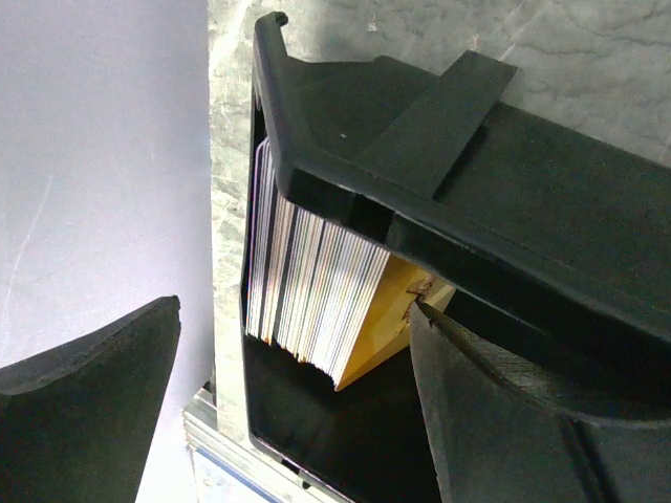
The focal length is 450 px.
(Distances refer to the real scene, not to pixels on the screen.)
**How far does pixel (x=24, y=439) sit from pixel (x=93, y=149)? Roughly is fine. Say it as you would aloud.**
Fourteen centimetres

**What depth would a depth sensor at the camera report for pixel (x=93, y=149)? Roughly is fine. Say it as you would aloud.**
Eighteen centimetres

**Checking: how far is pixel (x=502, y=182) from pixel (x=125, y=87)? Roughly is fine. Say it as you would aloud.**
Fifteen centimetres

